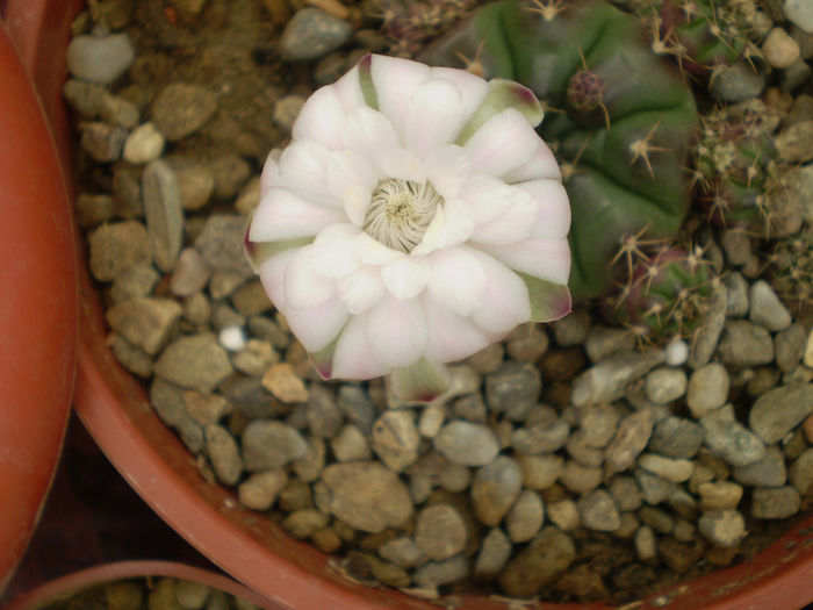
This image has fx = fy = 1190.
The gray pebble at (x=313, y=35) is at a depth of 20.4cm.
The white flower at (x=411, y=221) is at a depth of 15.7cm.
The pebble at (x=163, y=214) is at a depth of 20.4cm.
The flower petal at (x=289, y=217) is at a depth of 15.9cm.
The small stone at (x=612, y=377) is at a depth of 20.0cm.
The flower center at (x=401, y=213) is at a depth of 15.7cm.
